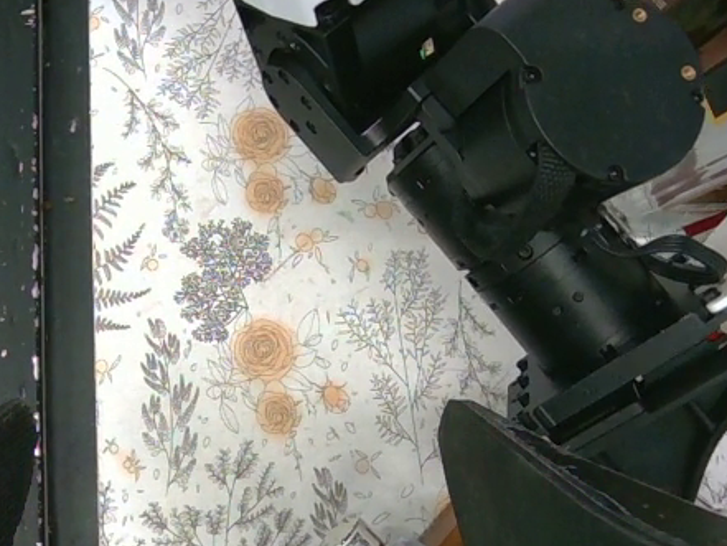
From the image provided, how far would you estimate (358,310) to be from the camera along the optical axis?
48.2 cm

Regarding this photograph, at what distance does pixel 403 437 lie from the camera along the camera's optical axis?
470 mm

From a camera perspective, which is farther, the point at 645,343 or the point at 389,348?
the point at 389,348

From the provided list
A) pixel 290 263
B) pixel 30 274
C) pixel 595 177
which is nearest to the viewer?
pixel 595 177

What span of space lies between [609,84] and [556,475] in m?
0.16

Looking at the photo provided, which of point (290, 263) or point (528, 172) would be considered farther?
point (290, 263)

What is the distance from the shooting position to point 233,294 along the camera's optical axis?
1.513 ft

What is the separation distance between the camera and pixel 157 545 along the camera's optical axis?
41.3cm

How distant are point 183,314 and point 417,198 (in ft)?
0.70

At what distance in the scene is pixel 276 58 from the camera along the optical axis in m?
0.28

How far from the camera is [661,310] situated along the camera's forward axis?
0.936 ft

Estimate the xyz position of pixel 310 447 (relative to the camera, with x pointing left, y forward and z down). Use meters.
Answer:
(0.034, 0.452, 0.112)

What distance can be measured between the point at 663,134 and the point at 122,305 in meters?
0.33

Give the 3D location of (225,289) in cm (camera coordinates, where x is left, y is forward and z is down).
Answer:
(9.1, 46.1, 1.1)

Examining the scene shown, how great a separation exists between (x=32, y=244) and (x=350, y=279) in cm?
21.0

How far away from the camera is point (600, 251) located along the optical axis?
28.3 centimetres

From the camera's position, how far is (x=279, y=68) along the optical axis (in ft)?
0.93

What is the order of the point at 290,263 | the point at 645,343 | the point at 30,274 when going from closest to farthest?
the point at 645,343 → the point at 30,274 → the point at 290,263

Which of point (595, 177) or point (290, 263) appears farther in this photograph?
point (290, 263)

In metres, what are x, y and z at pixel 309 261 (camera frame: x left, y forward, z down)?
(0.037, 0.481, -0.007)

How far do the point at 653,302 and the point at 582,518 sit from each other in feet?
0.69

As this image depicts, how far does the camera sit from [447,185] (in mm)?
285

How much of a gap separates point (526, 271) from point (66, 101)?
335mm
